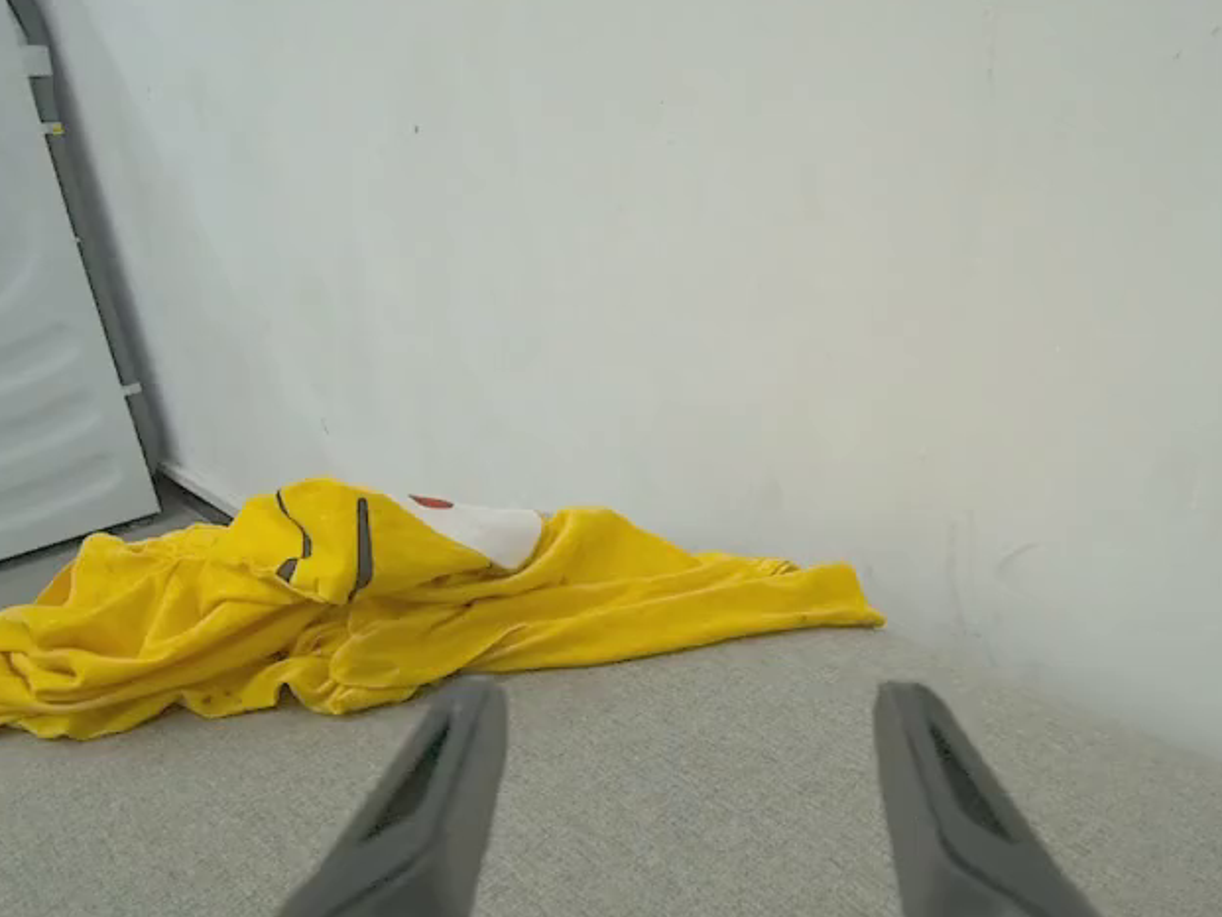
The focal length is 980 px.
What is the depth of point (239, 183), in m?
1.075
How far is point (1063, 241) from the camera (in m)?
0.444
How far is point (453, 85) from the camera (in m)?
0.729
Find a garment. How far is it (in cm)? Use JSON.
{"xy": [353, 595], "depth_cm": 36.4}
